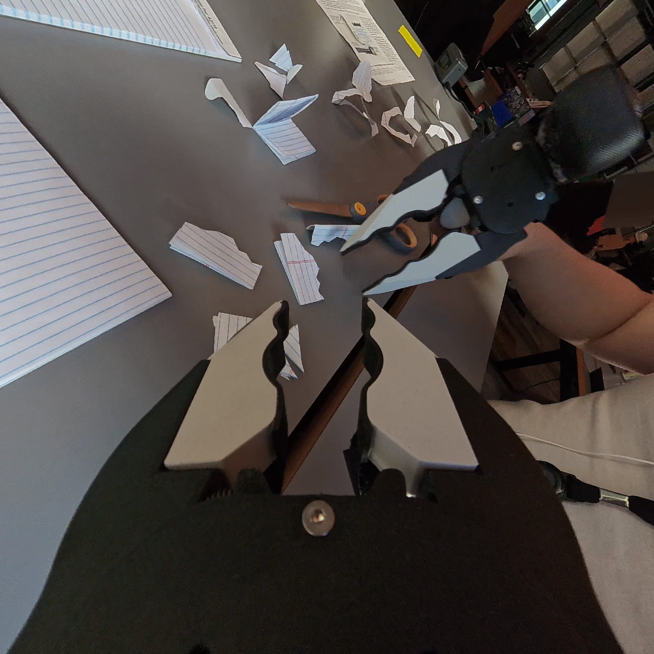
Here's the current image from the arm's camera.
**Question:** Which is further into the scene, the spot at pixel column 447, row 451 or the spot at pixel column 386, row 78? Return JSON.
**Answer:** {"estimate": "spot at pixel column 386, row 78"}

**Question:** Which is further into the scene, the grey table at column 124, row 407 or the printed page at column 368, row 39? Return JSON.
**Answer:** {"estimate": "printed page"}

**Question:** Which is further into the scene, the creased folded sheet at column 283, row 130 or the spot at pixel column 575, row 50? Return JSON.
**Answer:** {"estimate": "spot at pixel column 575, row 50"}

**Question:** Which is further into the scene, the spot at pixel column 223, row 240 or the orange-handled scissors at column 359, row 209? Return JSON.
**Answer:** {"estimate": "orange-handled scissors at column 359, row 209"}

